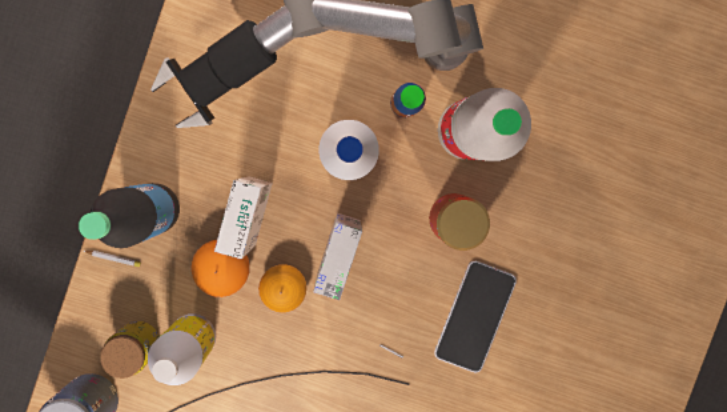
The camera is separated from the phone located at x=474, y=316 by 4.1 feet.
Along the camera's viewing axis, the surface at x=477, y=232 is 3.7 feet out.
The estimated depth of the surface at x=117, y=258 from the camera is 4.0 feet.
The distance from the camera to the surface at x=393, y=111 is 4.0 feet.
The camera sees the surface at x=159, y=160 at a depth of 4.0 feet.
